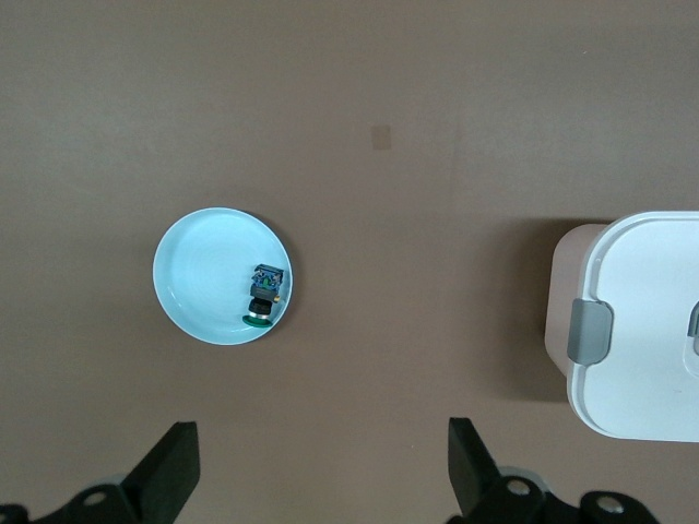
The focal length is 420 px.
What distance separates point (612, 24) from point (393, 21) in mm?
260

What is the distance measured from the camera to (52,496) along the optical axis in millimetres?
645

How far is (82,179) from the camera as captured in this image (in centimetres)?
55.4

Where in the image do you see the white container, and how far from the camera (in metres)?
(644, 328), 0.412 metres

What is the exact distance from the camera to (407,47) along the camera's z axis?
511 mm

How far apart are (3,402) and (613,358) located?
0.805 metres

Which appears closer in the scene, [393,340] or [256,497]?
[393,340]

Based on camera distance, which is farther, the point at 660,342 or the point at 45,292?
the point at 45,292

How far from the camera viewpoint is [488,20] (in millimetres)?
503

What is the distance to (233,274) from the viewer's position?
570mm

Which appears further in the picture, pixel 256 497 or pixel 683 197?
pixel 256 497

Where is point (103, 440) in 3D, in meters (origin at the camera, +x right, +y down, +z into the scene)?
(-0.372, 0.259, 0.625)

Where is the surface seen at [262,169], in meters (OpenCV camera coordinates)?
(-0.116, -0.125, 0.544)

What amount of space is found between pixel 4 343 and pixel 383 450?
0.565m

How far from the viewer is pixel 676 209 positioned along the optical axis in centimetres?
53.7

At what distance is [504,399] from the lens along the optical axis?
23.32 inches

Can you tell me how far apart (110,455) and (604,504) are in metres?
0.717

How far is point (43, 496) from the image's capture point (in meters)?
0.645
